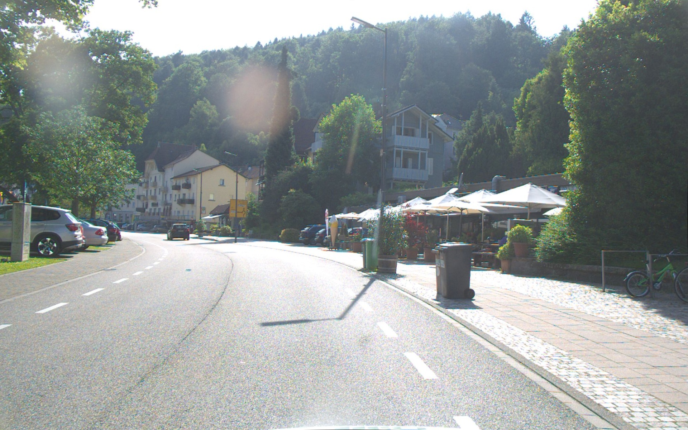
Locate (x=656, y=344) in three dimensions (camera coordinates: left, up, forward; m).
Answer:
(-3.81, -1.58, 7.19)

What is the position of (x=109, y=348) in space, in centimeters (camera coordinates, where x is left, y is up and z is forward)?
(277, -150, 667)

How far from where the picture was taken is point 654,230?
14.4m

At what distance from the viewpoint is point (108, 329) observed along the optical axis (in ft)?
25.6

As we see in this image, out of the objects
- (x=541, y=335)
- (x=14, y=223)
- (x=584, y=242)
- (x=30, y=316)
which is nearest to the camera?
(x=541, y=335)

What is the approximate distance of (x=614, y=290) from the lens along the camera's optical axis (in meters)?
12.9

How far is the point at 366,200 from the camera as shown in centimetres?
5175

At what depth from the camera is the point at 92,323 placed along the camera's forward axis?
8342mm

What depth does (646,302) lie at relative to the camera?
10858mm

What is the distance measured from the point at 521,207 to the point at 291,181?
37.9 meters

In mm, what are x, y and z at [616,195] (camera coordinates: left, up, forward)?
(-6873, 392, 14911)

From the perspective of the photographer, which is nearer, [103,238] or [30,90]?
[103,238]

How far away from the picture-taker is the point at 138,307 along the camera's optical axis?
9.82 metres

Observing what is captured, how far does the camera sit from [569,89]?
1622 centimetres

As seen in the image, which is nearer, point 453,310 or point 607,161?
point 453,310

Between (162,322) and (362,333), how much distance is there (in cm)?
295

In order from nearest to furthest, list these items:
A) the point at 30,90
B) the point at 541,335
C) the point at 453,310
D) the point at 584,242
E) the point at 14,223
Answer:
the point at 541,335 < the point at 453,310 < the point at 584,242 < the point at 14,223 < the point at 30,90

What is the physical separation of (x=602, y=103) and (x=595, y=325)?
26.8ft

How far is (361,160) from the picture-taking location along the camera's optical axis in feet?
186

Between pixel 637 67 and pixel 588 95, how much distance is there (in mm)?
1512

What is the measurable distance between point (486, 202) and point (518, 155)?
31818 mm

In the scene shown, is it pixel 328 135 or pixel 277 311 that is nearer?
pixel 277 311

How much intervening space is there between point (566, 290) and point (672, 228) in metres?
3.83
